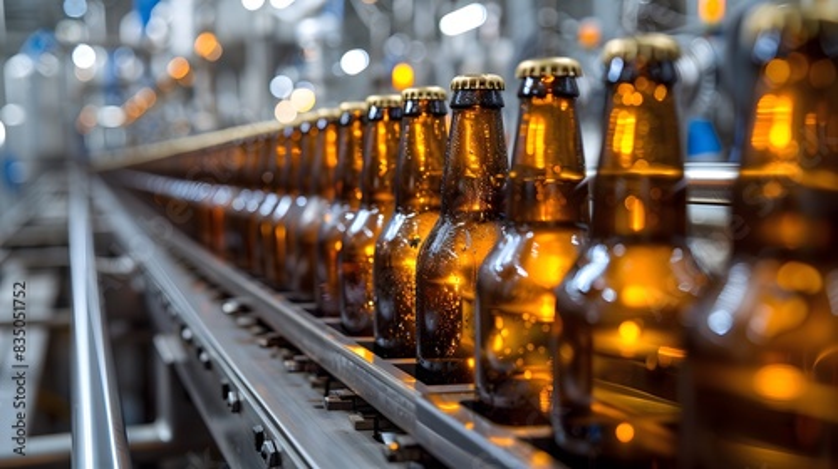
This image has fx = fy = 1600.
Input: what is distance of the spot at pixel (758, 240) to the camera
Roughly is fine.
Output: 59cm
Input: Depth to the beer bottle at pixel (629, 275), please. Roughly is fine.
Output: 67cm
Input: Check whether the distance from the camera to the bottle neck at pixel (641, 164) is below 160cm. True or false?
Output: True
Input: Which is nearer in depth, the spot at pixel (664, 215) or the spot at pixel (805, 335)?
Output: The spot at pixel (805, 335)
